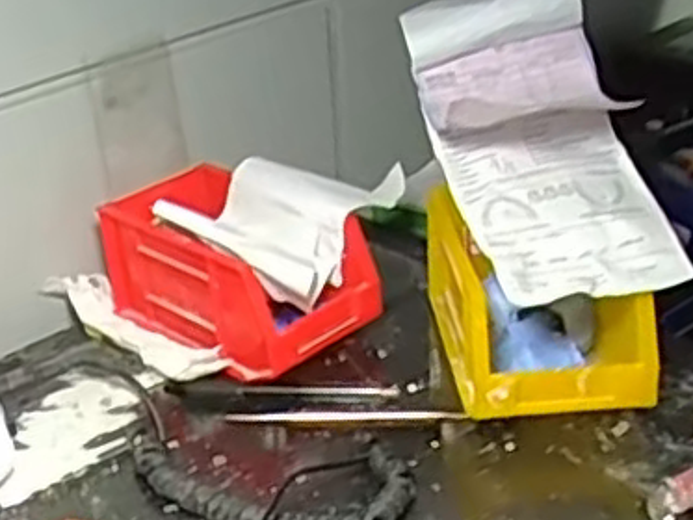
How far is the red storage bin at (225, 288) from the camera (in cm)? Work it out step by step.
Opposite edges: (96, 209), (380, 314)
Real size ≈ 20.4 cm
Size in pixels = sqrt((380 - 96)^2 + (314 - 209)^2) = 303 px
Focal length ≈ 1080 px
Distance = focal length * real size / size in pixels = 1080 * 20.4 / 303 = 72.7 cm
